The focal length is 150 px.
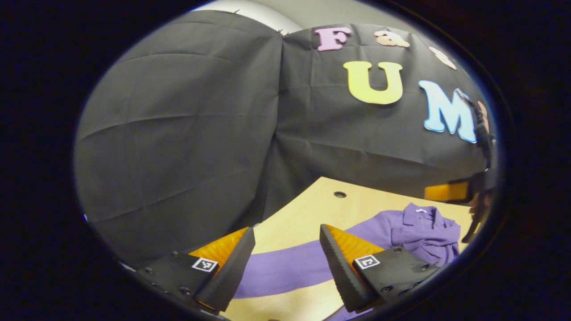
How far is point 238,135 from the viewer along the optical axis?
85.4 cm

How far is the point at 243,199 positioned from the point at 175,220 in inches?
19.99

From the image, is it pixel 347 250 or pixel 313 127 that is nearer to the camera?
pixel 347 250

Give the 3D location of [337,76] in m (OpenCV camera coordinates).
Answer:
(0.343, -0.648, 0.732)

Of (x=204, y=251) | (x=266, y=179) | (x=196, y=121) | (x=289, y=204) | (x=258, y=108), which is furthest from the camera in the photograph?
(x=266, y=179)

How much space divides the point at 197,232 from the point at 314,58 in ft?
5.329

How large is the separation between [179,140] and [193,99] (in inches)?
10.25

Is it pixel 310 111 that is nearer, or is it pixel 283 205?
pixel 310 111

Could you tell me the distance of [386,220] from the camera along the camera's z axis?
1.140 ft

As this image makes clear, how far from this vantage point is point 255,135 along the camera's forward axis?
96.4 cm

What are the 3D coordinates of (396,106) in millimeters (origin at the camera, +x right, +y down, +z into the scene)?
(592, -345, 526)

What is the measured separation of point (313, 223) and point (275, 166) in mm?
811

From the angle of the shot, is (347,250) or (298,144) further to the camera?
(298,144)

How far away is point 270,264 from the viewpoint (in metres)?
0.234

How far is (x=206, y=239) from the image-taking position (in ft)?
2.317

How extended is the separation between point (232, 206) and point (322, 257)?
0.773m

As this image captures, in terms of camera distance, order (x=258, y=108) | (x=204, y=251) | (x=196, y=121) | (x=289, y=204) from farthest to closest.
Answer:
(x=258, y=108) > (x=196, y=121) > (x=289, y=204) > (x=204, y=251)

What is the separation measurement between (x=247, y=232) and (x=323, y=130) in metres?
0.841

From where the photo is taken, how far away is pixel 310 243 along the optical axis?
0.307m

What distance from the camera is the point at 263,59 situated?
2.771ft

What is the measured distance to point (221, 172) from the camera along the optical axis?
791 mm

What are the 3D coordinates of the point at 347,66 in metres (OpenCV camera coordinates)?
(0.413, -0.738, 0.673)

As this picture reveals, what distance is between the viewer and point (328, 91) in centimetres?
79.0
